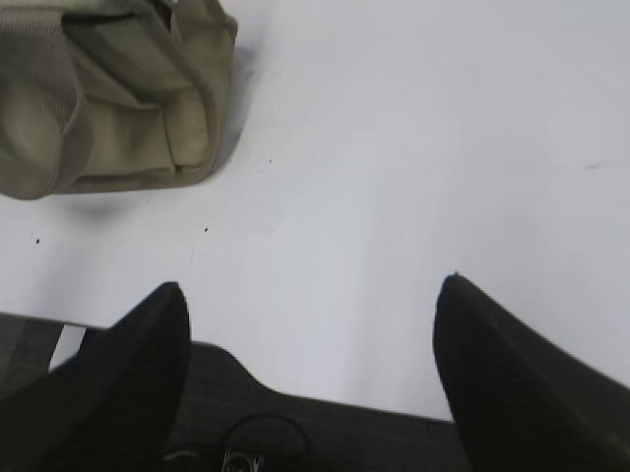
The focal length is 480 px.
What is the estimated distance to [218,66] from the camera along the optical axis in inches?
15.96

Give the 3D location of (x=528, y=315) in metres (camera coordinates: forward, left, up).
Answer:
(0.315, -0.137, -0.063)

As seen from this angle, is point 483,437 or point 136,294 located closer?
point 483,437

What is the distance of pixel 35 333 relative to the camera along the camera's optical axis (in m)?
1.169

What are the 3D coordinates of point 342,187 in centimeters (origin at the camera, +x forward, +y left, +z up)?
(38.1, -2.0, 2.4)

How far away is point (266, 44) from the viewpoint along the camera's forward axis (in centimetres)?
46.0

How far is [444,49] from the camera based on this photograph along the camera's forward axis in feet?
1.373

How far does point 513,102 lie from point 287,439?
808mm

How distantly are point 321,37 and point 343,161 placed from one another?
0.451ft

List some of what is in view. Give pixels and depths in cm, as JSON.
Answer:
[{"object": "bag", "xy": [109, 88], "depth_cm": 32.9}]

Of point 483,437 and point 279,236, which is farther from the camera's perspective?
point 279,236

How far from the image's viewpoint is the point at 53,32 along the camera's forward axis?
0.262 m

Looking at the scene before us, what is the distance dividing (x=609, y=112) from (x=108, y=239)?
1.327 ft

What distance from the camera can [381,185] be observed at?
1.230ft

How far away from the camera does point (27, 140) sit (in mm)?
376

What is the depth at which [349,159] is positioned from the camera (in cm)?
39.0

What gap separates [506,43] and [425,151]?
12.3cm

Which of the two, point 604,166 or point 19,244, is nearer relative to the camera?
point 604,166
